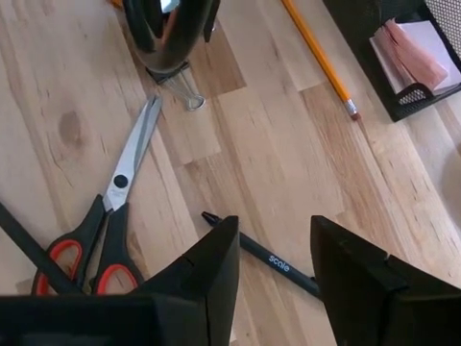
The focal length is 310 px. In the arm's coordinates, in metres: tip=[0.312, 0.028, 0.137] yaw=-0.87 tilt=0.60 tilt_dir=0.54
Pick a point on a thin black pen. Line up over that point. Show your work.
Thin black pen: at (272, 259)
Going straight down, the gripper lands at: (242, 238)
Offset right in the image: about 0.023 m
Offset up in the image: about -0.016 m
Image right, in the arm's axes = (cos(yaw), sin(yaw)) = (cos(-0.87), sin(-0.87)) = (0.645, -0.764)
Image up, in the arm's axes = (-sin(yaw), cos(yaw)) = (0.764, 0.645)
Move = offset right * image right + offset up * image up = 0.023 * (0.645, -0.764) + (-0.016) * (0.764, 0.645) = (0.003, -0.028) m
Goal = tip + move = (0.312, 0.028) + (0.003, -0.028) = (0.315, 0.000) m
Distance to move = sqrt(0.003^2 + (-0.028)^2) = 0.028 m
Lined up already (within 0.02 m)? 0.028 >= 0.02, so no
